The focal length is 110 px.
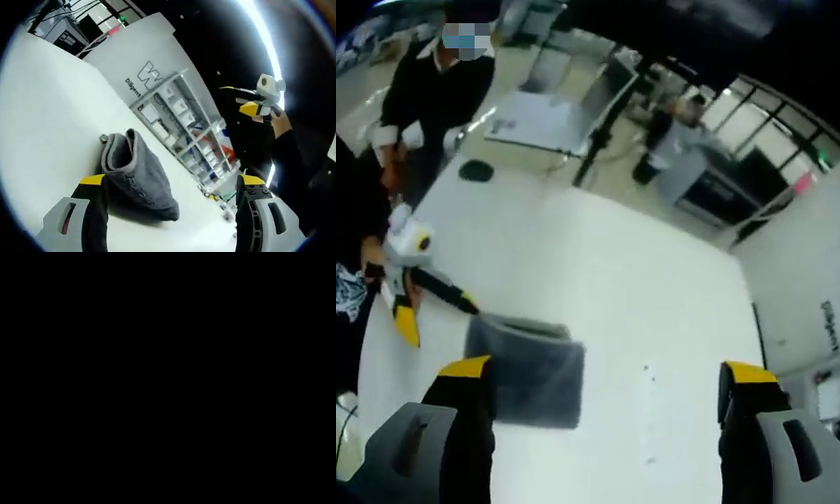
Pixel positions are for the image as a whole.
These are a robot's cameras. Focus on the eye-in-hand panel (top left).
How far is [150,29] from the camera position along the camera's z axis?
1.96m

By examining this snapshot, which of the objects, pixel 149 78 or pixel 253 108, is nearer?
pixel 253 108

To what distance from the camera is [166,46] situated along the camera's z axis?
91.26 inches

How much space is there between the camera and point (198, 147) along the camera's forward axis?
9.249 ft

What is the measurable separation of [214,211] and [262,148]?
336.0cm

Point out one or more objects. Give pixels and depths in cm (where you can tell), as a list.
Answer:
- folded grey towel [134,175]: 12.6 cm
- white table [44,105]

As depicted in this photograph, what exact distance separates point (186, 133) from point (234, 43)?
264.7cm

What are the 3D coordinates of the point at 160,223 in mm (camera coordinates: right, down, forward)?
(-16, 192, 162)

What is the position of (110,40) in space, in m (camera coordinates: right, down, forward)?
(-1.301, -1.894, 1.751)

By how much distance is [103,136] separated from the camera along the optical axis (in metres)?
0.24

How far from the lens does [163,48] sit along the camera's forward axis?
2313 mm

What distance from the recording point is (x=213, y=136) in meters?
3.03

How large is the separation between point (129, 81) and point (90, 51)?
1273mm

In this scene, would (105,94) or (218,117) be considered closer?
(105,94)

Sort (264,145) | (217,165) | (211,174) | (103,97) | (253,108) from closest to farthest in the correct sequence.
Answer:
(253,108), (103,97), (264,145), (217,165), (211,174)

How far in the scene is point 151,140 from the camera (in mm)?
838

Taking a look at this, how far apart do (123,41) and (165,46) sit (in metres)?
1.01

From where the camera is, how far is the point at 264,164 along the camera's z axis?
2.95 meters
